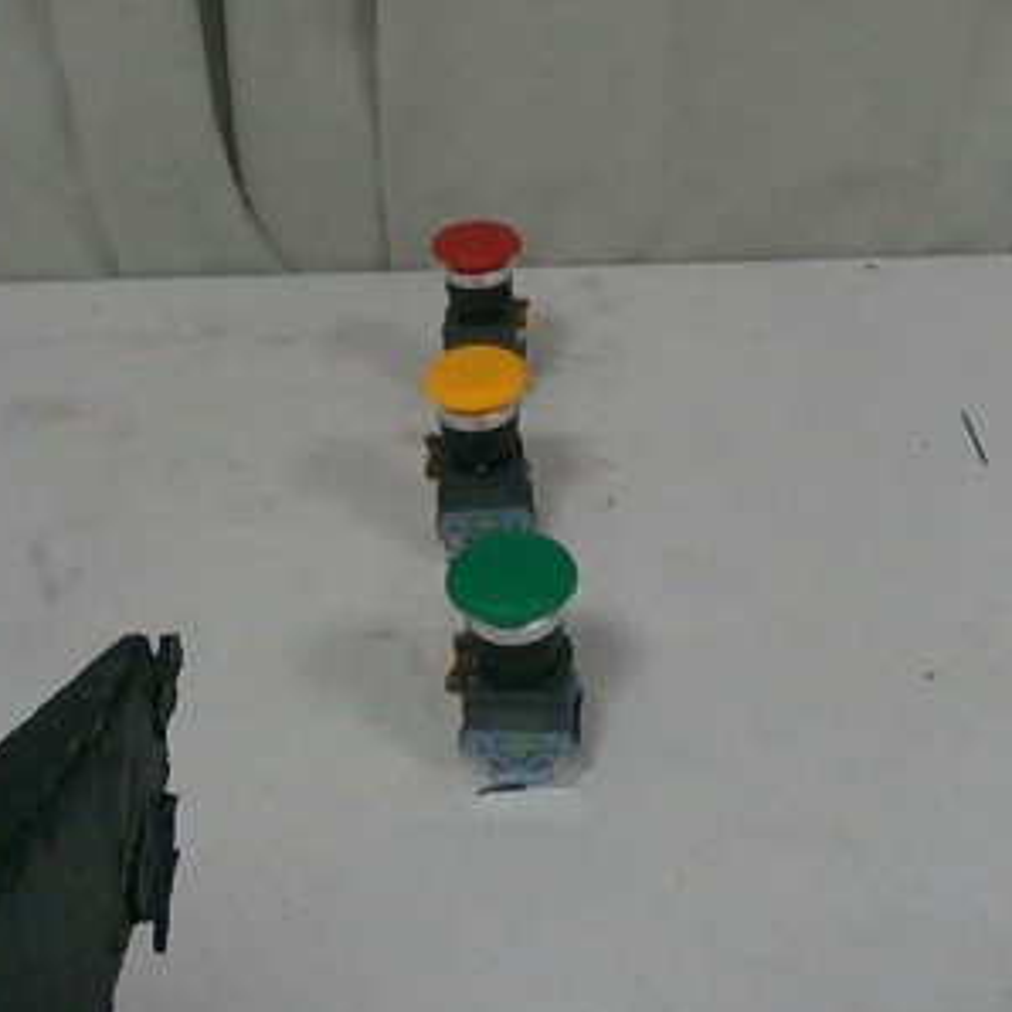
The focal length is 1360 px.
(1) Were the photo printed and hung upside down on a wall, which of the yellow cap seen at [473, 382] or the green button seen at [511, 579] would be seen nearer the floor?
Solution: the yellow cap
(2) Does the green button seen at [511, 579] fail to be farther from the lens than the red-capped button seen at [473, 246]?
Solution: yes
